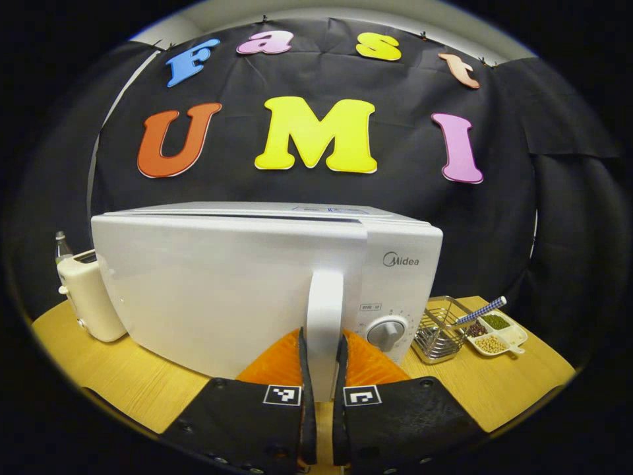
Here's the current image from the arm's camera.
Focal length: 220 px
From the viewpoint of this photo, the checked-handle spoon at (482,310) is 20.5 centimetres away.
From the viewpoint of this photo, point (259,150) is 52.7 centimetres away.
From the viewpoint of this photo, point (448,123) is 48.9 centimetres away.
